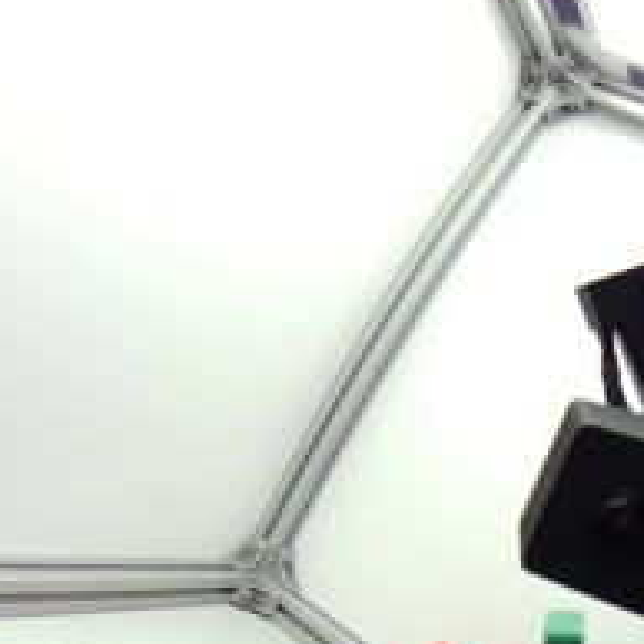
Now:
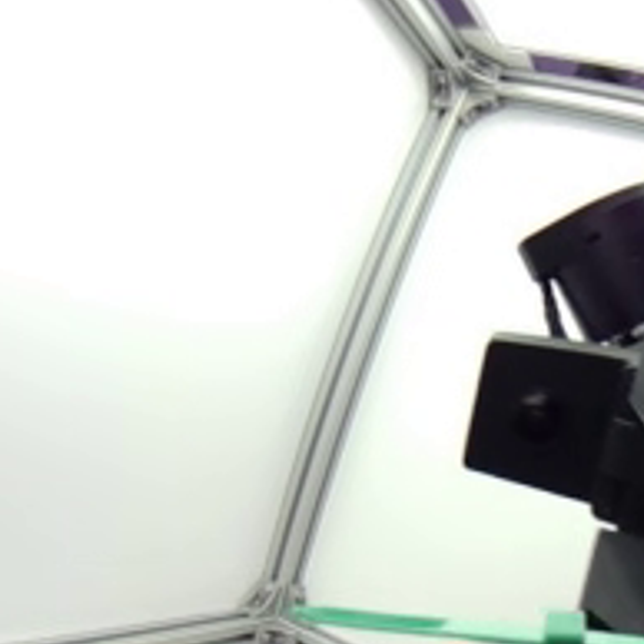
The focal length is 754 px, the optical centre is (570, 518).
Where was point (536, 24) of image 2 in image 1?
[641, 38]
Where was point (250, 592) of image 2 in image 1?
[239, 546]
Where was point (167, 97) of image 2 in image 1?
[263, 32]
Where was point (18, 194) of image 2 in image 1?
[93, 98]
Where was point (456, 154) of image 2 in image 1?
[533, 149]
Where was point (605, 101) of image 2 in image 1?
out of view
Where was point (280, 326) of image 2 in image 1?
[324, 287]
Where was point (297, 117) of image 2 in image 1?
[385, 80]
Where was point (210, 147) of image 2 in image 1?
[295, 92]
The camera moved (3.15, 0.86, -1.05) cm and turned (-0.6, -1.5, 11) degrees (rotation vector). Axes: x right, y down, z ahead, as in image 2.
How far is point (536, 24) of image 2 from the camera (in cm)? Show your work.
Match in image 1: (641, 38)
Lens distortion: too large to triangulate
Depth by eye ≈ 69.9 cm
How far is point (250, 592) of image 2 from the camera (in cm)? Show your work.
Match in image 1: (239, 546)
Lens distortion: too large to triangulate
Depth by eye ≈ 88.3 cm
